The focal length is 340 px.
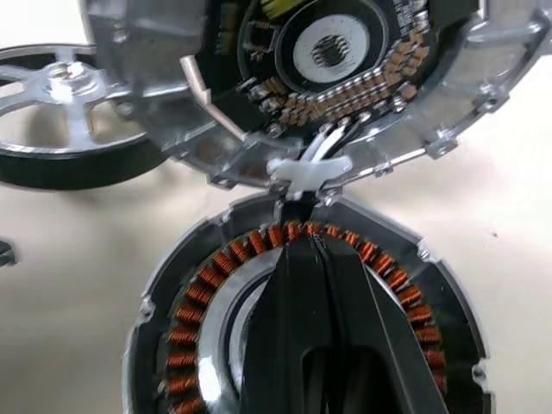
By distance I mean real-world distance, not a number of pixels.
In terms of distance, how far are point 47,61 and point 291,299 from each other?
14.0 cm

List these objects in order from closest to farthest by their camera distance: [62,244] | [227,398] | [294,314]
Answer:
[294,314] < [227,398] < [62,244]

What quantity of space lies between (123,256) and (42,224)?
3.6 centimetres

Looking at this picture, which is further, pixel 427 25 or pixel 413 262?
pixel 413 262

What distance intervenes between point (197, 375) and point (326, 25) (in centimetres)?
8.9

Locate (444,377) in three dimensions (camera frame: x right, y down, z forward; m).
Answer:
(0.048, 0.047, 0.094)

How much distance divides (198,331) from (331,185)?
0.058m

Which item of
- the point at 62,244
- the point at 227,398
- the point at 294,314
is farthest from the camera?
the point at 62,244

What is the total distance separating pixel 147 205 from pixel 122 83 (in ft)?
0.258

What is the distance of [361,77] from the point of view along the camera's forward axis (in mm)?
80

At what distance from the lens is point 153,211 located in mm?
137

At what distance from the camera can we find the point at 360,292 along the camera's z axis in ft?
0.219

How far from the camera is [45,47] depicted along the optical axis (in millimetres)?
139

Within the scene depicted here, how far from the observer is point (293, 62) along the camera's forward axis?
0.245 ft

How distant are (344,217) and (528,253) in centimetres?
8.4

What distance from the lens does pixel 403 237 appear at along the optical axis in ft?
0.350

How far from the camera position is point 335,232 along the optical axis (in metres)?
0.112

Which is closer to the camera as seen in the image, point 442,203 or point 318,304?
point 318,304

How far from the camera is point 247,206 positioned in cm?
10.8

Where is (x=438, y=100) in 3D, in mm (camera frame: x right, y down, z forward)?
(41, -26, 84)

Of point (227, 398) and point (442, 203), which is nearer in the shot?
point (227, 398)

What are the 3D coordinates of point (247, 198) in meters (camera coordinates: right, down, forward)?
(-0.008, -0.003, 0.108)

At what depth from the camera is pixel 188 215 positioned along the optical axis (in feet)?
0.448
